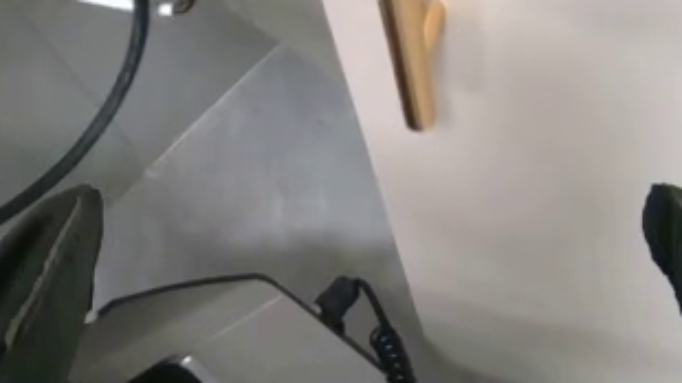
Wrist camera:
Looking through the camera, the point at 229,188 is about 93.9 centimeters away.
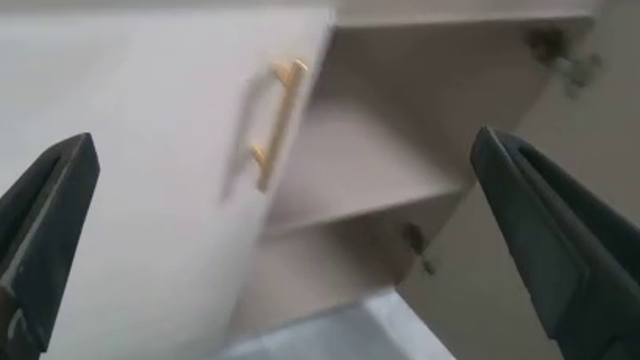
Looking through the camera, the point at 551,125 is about 67.8 centimeters away.
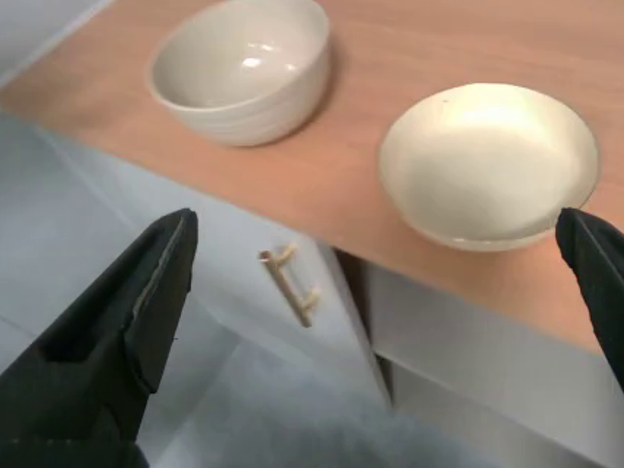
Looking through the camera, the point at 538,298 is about 26.1 centimeters away.
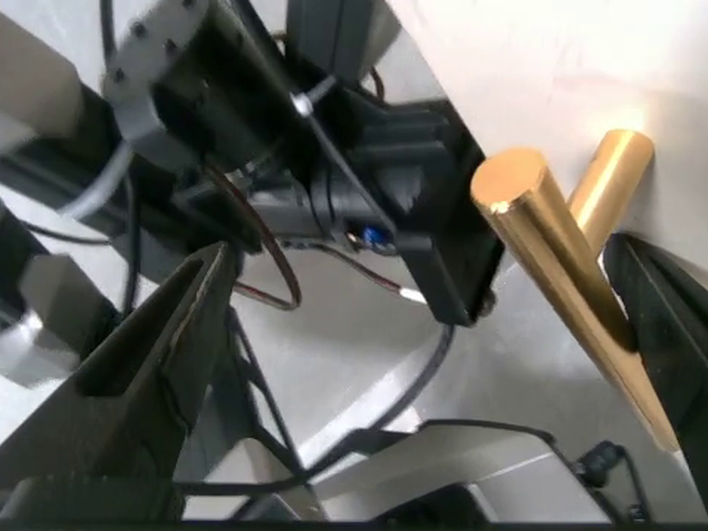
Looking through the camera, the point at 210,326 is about 12.5 centimeters away.
